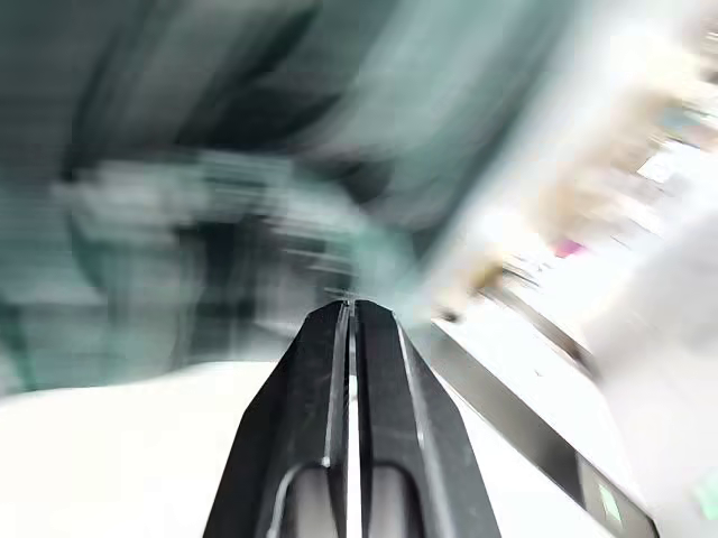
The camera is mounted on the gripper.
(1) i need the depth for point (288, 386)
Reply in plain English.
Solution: Depth: 6.3cm.
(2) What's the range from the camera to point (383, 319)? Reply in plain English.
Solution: 8.3cm, roughly.
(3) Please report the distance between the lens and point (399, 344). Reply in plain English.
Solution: It's roughly 7.3cm from the lens.
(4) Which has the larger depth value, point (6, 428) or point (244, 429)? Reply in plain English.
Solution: Looks like point (6, 428).
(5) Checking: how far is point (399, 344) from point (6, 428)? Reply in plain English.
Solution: 13.6cm or so.
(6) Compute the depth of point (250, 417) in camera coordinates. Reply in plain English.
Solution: Somewhere near 6.2cm.
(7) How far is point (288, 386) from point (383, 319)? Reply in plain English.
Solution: Somewhere around 2.9cm.
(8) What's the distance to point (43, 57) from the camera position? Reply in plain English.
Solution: Approximately 7.3cm.
